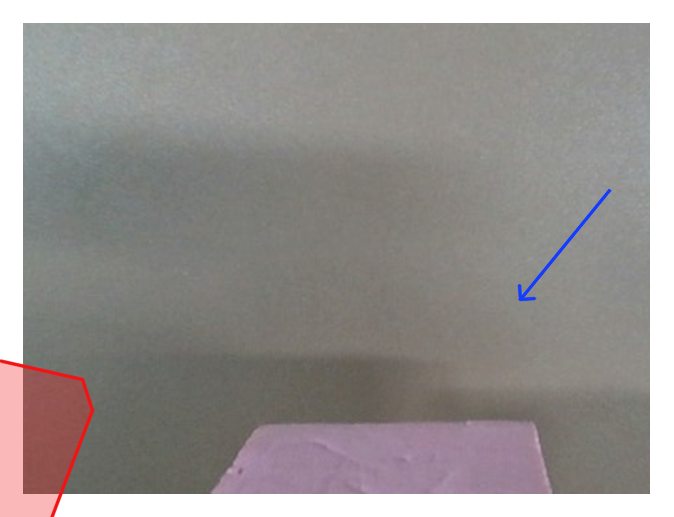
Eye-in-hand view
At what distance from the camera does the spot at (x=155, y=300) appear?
approximately 24 cm

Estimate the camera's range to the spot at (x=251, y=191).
approximately 23 cm

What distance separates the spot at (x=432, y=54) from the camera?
approximately 22 cm

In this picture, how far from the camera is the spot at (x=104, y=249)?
approximately 25 cm

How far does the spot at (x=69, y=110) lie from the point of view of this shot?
approximately 24 cm

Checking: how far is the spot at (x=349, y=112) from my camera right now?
approximately 22 cm

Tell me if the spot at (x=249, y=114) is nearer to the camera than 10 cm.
no

